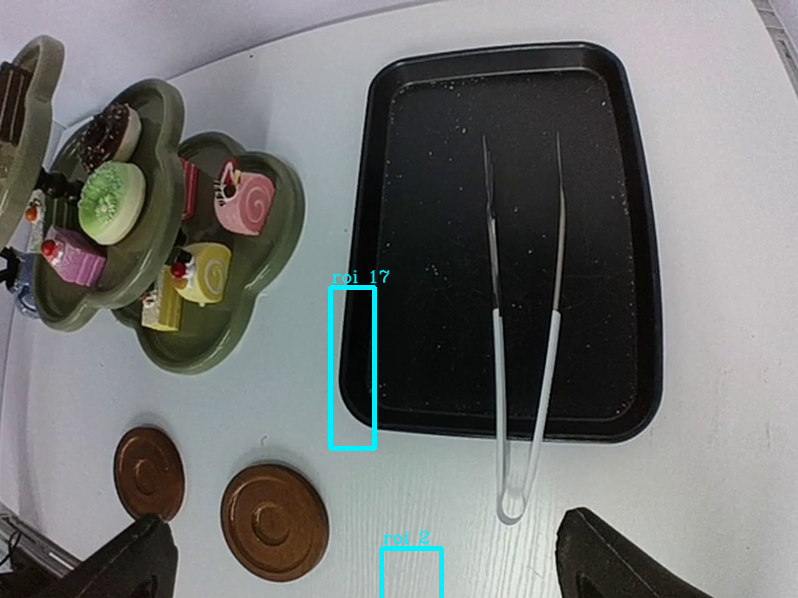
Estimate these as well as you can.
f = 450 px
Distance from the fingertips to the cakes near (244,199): thirty-seven centimetres.
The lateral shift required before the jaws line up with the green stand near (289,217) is seven centimetres left.
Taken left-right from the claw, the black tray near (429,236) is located six centimetres right.
